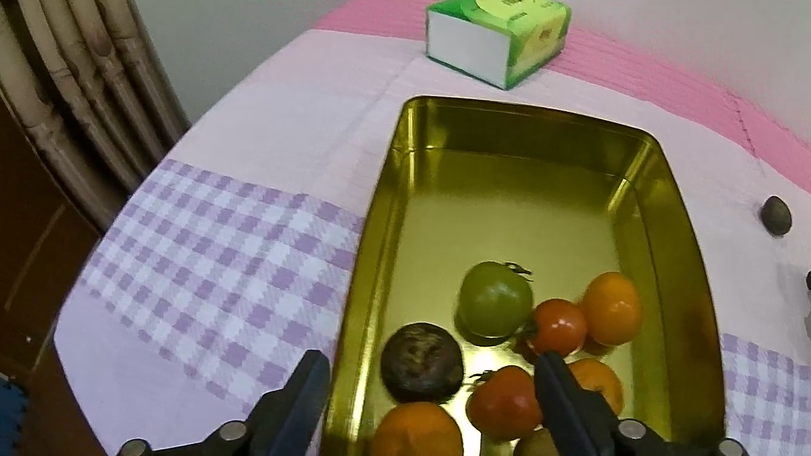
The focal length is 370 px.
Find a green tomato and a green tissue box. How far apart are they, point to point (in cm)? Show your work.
Green tomato: pixel (493, 295), depth ≈ 17.0 cm
Green tissue box: pixel (496, 34), depth ≈ 26.9 cm
Difference in the image plane ≈ 21.0 cm
Depth difference = 26.9 - 17.0 = 9.9 cm
Straight-line distance = √(difference in the image plane² + depth difference²) = √(21.0² + 9.9²) = 23.2 cm
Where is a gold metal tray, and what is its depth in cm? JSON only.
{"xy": [563, 194], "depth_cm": 24.1}
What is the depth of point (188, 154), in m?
0.27
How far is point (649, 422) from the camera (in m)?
0.16
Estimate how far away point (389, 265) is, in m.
0.21
